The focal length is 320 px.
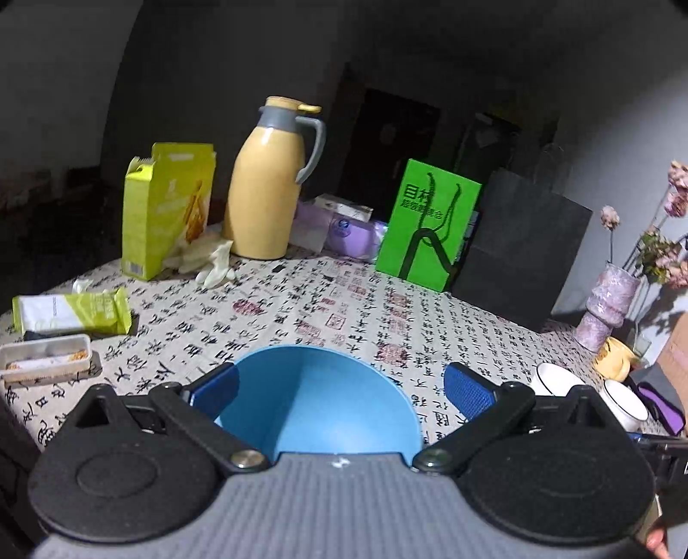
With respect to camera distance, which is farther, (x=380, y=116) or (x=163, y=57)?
(x=380, y=116)

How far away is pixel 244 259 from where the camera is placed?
2.015 feet

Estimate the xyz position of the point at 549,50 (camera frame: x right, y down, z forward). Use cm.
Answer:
(193.8, -220.0, 190.0)

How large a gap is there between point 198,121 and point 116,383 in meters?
3.17

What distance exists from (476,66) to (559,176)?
234.4cm

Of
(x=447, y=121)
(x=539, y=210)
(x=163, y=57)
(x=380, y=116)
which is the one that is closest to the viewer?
(x=539, y=210)

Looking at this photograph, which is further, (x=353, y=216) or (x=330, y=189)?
(x=330, y=189)

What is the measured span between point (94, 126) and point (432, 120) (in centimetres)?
402.2

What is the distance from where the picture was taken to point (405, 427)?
9.31 inches

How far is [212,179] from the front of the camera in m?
0.57

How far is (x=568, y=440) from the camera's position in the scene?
54 mm

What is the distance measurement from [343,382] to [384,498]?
24.4 centimetres

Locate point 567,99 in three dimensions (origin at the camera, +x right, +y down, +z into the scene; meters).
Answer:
(1.749, -1.452, 1.714)

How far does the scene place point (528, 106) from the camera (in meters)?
2.55

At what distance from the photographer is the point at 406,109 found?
154.82 inches

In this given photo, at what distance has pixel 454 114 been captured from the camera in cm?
363.8

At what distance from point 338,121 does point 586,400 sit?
4282mm

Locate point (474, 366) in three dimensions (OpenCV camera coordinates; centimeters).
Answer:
(21.2, 13.0, 47.6)

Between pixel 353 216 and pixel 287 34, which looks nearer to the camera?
pixel 353 216

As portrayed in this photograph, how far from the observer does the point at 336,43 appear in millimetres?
2401

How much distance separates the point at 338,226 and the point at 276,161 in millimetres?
265

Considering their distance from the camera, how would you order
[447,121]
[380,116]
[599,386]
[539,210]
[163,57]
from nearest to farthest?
[599,386] < [539,210] < [163,57] < [447,121] < [380,116]

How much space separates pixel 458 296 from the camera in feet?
2.49
